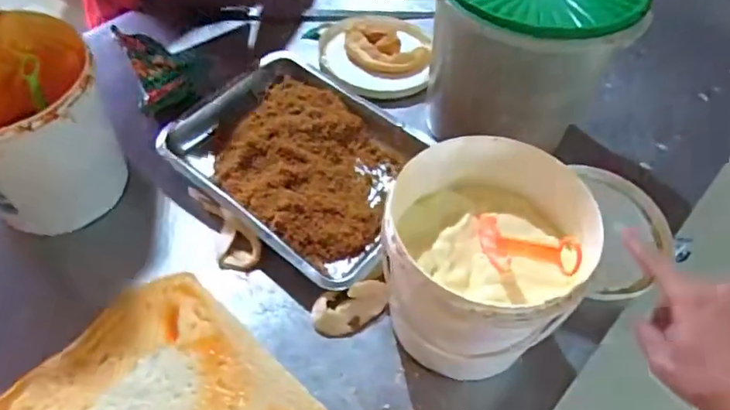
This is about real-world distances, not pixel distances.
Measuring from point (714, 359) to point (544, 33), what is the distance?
0.380 m

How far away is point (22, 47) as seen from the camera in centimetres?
70.5

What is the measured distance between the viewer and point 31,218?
2.677ft

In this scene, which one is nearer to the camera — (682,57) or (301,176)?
(301,176)

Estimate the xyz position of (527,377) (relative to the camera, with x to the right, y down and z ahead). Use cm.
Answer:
(17.9, 19.0, 62.5)

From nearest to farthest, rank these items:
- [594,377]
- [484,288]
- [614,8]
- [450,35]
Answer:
[484,288]
[614,8]
[450,35]
[594,377]

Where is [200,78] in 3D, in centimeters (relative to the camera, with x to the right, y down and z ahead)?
(-24.9, -19.2, 86.1)

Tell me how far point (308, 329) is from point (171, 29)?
28.38 inches

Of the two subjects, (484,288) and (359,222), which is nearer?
(484,288)

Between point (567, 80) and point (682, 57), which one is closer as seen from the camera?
point (567, 80)

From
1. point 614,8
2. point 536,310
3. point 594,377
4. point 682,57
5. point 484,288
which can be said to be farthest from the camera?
point 594,377

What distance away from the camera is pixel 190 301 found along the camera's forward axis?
634 mm

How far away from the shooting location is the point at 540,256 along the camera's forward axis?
1.680ft

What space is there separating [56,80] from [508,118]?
0.589 m

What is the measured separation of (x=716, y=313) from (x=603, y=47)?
14.27 inches

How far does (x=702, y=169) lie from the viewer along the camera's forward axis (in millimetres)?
822

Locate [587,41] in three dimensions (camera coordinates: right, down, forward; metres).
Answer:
(0.250, -0.183, 0.635)

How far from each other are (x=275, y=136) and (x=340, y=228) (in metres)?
0.165

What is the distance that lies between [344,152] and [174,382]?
1.208 ft

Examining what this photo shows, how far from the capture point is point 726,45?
3.288ft

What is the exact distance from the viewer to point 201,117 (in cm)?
80.1

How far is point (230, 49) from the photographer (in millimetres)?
938

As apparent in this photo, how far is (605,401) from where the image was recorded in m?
1.465
